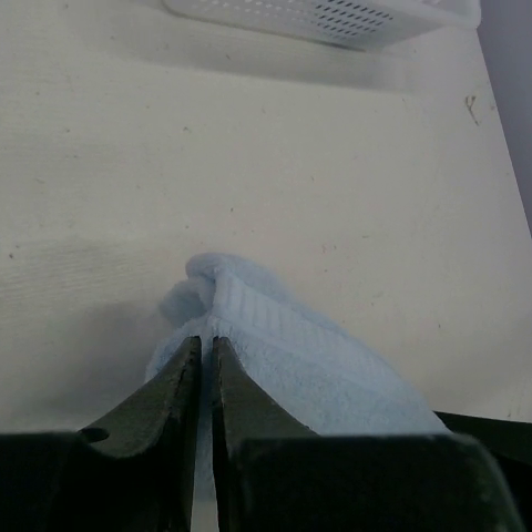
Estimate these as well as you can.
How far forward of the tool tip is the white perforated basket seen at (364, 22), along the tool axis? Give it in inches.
13.6 inches

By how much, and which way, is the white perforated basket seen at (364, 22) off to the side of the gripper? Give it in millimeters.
131 millimeters right

